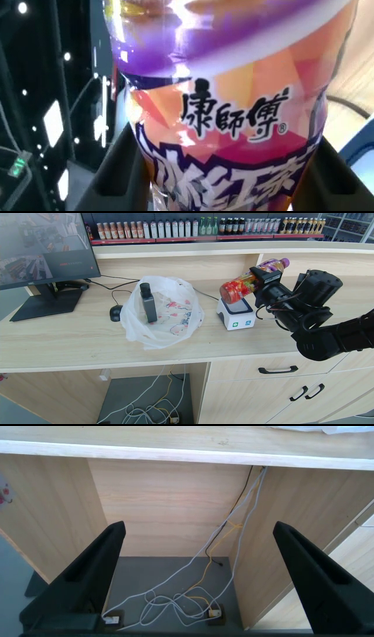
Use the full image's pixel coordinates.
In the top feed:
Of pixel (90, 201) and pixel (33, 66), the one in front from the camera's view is pixel (90, 201).
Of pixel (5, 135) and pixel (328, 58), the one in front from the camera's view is pixel (328, 58).
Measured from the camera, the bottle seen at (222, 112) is 6.8 cm away.
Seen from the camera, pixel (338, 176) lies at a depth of 8.6 cm.
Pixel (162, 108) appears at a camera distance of 7.2 cm.
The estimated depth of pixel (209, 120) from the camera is 6.9 cm.
